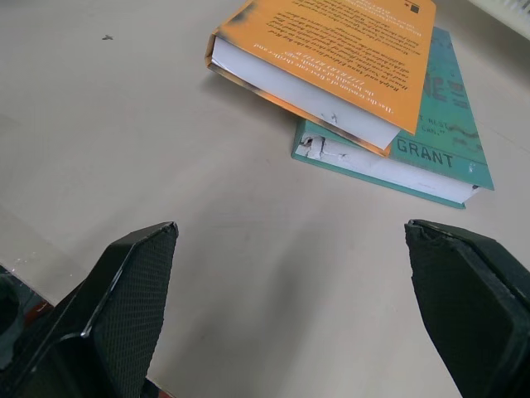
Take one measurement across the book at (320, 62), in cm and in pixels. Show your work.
Actual size ≈ 17.3 cm
Opposite edges: (208, 44), (422, 80)
Size in the image = √((422 - 208)² + (80 - 44)²) = 217 px
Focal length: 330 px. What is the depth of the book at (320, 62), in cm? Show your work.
Distance from the camera = focal length · actual size / size in the image = 330 · 17.3 / 217 = 26.3 cm
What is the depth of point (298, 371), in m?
0.17
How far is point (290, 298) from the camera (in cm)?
19.2
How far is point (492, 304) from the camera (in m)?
0.06
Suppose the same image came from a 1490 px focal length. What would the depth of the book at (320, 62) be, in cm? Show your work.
Distance from the camera = focal length · actual size / size in the image = 1490 · 17.3 / 217 = 118.8 cm
